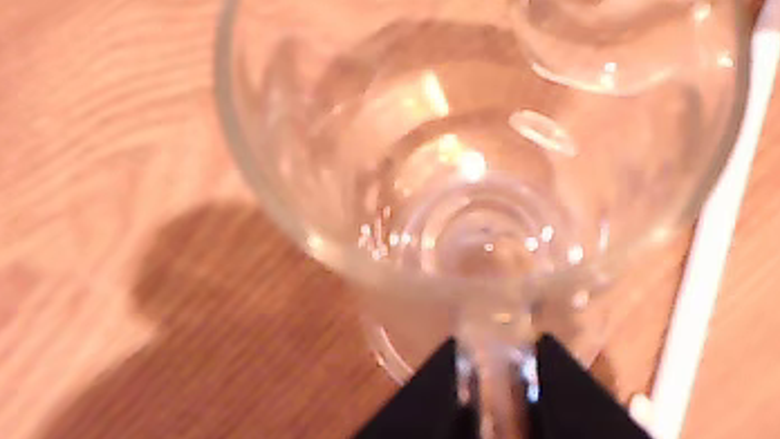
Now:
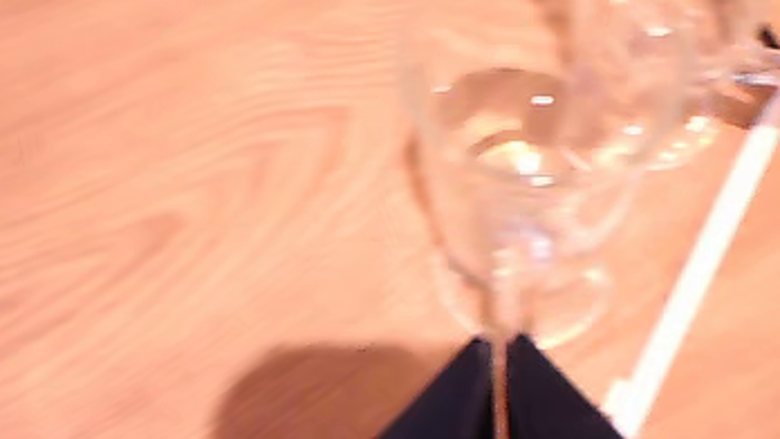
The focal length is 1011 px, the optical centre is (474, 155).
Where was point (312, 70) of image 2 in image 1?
[177, 41]
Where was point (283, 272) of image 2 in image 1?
[181, 320]
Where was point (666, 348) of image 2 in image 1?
[690, 344]
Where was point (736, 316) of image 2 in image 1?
[767, 284]
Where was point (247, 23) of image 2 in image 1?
out of view
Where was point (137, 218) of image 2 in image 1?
out of view
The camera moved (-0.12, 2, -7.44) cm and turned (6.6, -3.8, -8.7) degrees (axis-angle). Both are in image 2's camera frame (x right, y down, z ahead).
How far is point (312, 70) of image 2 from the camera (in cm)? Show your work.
Same point in image 1: (177, 41)
Lens distortion: small
Without the rotation = (177, 41) rotated by (-6.6, 3.8, 8.7) degrees = (262, 121)
Shift in y = 121 − 70 = 51 px
Pixels from centre = 121 − 155 = -34 px
Depth = (focal length × move down − pixels from centre × move ahead) ÷ shift = (1011 × 2 − (-34) × (-7.44)) ÷ 51 = (2022 − 252.96) ÷ 51 = 1769.04 ÷ 51 = 34.7 cm
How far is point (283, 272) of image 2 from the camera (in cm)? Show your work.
Same point in image 1: (181, 320)
Lens distortion: small
Without the rotation = (181, 320) rotated by (-6.6, 3.8, 8.7) degrees = (216, 396)
Shift in y = 396 − 272 = 124 px
Pixels from centre = 396 − 155 = 241 px
Depth = (focal length × move down − pixels from centre × move ahead) ÷ shift = (1011 × 2 − 241 × (-7.44)) ÷ 124 = (2022 − (-1793.04)) ÷ 124 = 3815.04 ÷ 124 = 30.8 cm
